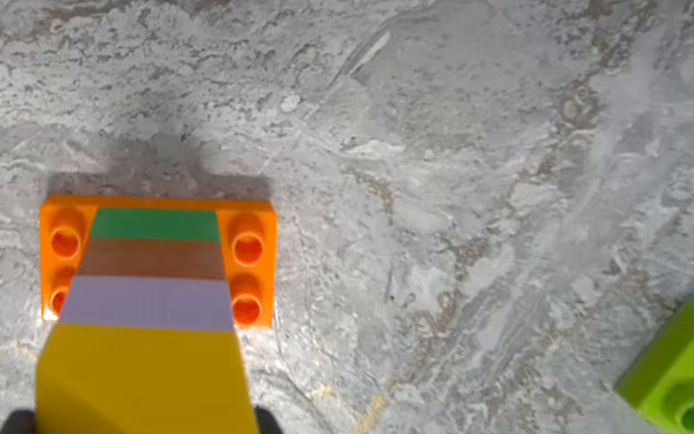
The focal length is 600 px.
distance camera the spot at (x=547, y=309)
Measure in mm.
200 mm.
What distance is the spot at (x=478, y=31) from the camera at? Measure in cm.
17.0 cm.
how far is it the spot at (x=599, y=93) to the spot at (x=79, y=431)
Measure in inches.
6.0 in.
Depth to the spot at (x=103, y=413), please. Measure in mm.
81 mm.
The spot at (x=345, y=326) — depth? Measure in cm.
18.6 cm.
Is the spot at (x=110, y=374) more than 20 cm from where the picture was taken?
No.
